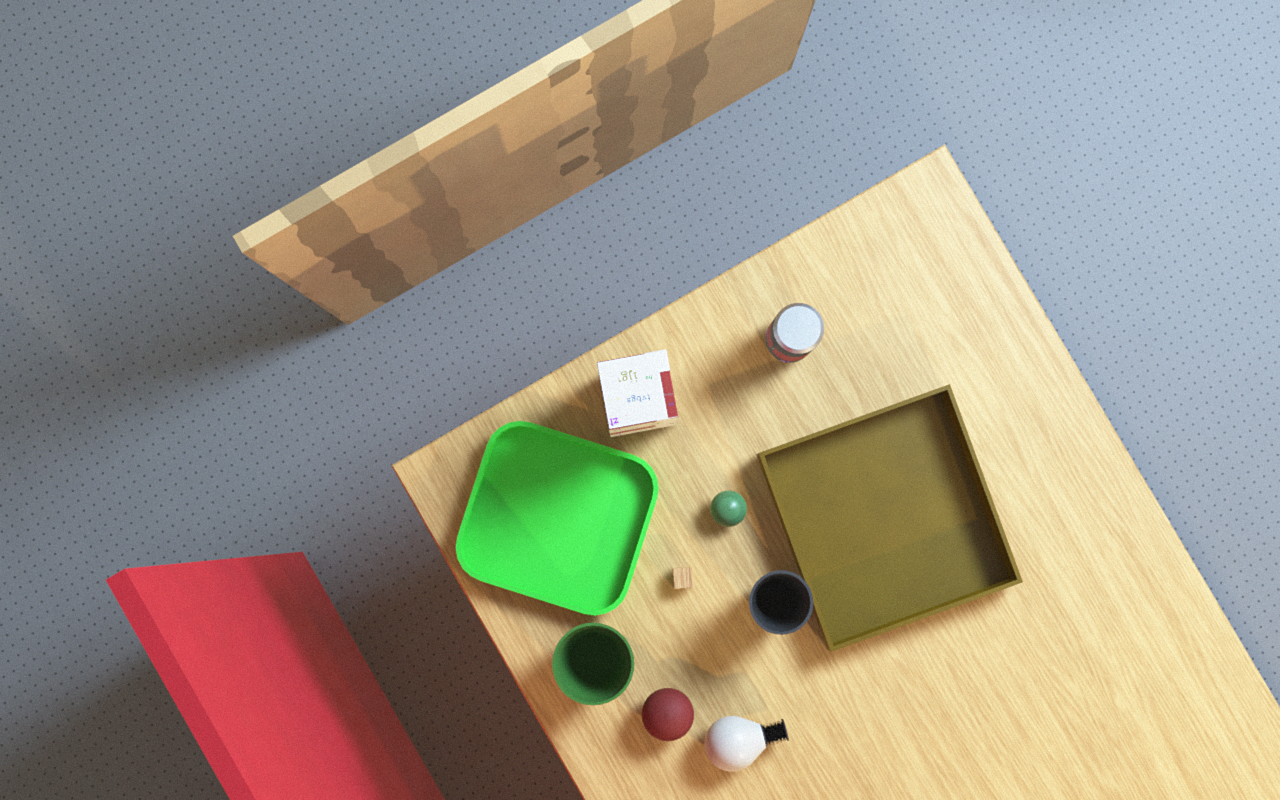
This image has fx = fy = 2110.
Between the box at 638,393 and the block at 682,577, what's the distance? I need it in cm. Answer: 26
Estimate how far from the lens pixel 894,468 is. I need it in cm. Answer: 231
The block at 682,577 or pixel 110,36, which one's closer? Answer: block at 682,577
